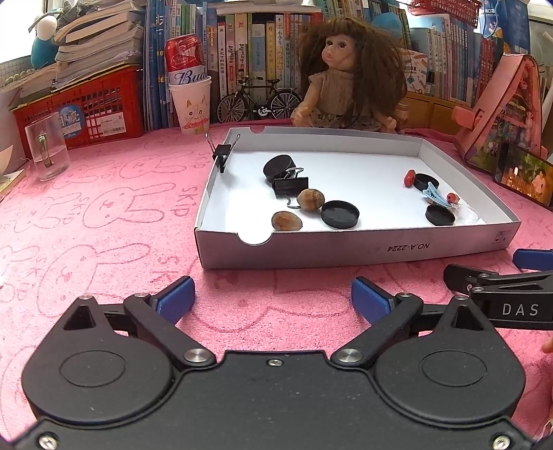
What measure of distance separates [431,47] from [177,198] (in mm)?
614

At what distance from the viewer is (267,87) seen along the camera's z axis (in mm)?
472

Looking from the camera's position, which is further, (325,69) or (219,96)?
(219,96)

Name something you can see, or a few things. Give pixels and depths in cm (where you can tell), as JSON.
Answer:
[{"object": "red crate", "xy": [86, 111], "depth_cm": 40.3}, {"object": "shallow white cardboard tray", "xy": [349, 254], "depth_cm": 17.0}, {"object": "black binder clip", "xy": [289, 186], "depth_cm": 24.7}, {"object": "small model bicycle", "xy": [258, 100], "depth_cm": 48.3}, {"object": "clear glass mug", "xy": [48, 149]}, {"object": "red can", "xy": [185, 59], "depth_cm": 34.7}]

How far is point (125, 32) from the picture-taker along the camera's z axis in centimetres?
32.6

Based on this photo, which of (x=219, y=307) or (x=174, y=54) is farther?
(x=174, y=54)

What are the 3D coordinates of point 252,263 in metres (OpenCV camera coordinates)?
(-0.015, 0.030, 0.171)

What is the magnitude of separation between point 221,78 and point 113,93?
0.741 ft

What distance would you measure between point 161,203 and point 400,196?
256 mm

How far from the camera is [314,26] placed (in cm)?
36.9

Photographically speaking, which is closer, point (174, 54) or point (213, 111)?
point (174, 54)

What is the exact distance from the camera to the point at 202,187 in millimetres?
273

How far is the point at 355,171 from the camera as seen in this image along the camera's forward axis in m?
0.309

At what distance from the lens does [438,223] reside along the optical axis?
0.721ft

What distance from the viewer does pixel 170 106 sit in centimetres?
45.1

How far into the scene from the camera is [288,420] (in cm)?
3.9

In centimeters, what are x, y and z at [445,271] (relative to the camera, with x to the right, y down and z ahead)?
(13.1, 4.1, 16.3)

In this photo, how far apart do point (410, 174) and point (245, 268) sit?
0.237 m
